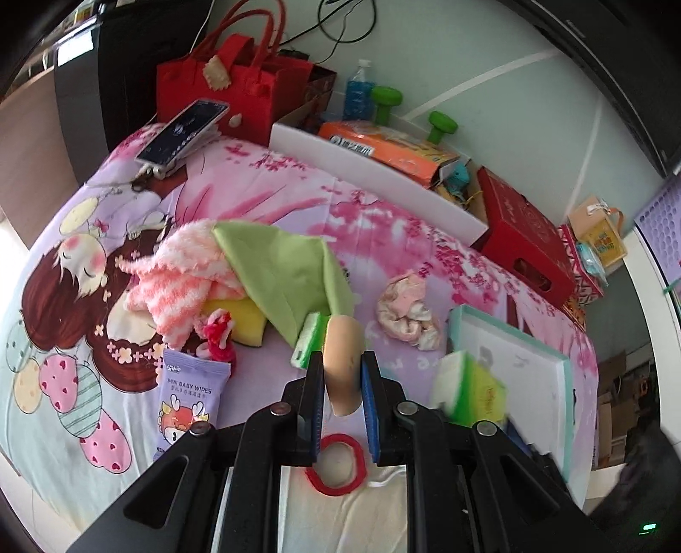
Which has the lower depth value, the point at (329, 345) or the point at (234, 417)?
point at (329, 345)
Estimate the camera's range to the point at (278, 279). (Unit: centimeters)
20.7
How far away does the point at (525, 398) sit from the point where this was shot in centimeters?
29.3
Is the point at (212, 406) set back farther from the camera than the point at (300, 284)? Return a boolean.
false
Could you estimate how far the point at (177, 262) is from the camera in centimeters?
15.3
